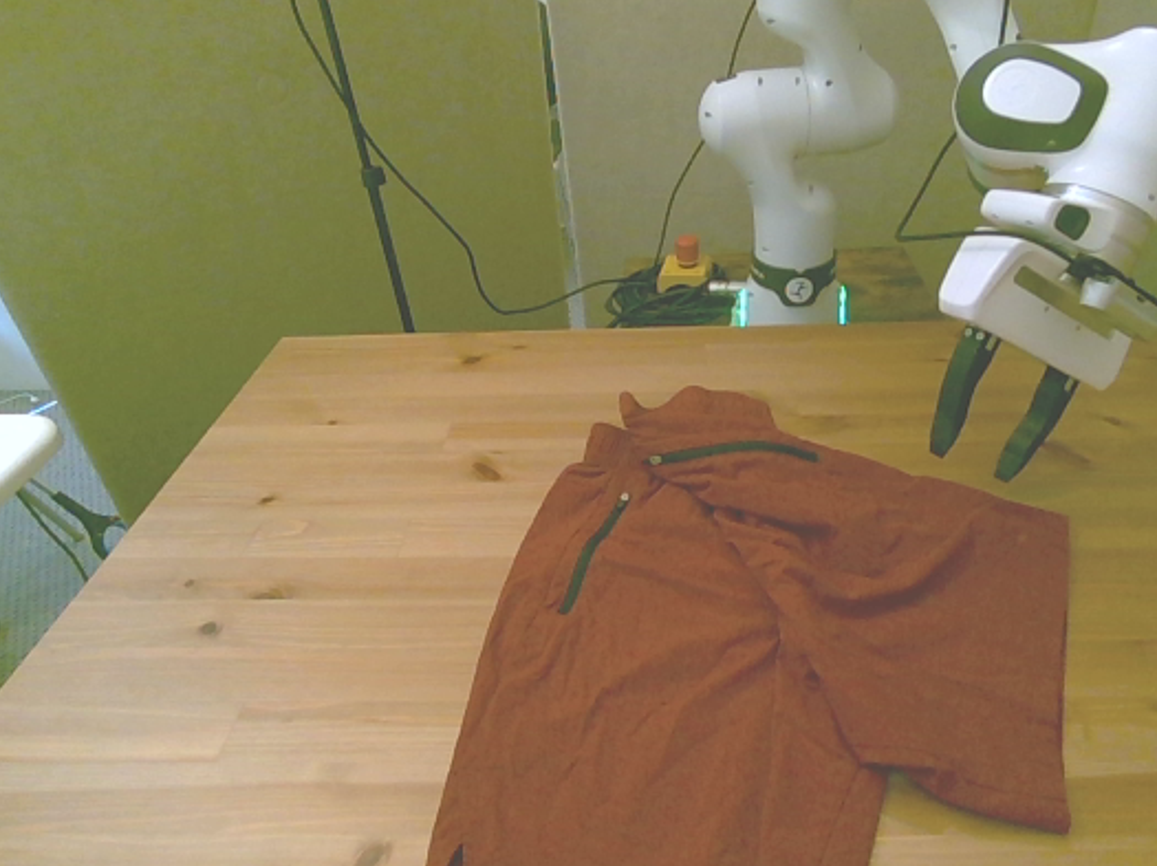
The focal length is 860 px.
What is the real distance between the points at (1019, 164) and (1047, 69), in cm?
7.3
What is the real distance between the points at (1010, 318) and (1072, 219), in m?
0.08
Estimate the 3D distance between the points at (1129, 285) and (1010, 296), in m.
0.15
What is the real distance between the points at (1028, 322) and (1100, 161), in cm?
12.7
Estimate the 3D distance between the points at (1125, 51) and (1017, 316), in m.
0.21
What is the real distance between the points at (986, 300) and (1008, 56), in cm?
19.3
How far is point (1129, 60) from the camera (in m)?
0.63
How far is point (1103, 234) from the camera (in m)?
0.62
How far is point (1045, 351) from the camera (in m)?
0.67
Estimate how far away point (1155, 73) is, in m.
0.62
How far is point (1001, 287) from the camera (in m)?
0.62
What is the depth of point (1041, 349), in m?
0.66
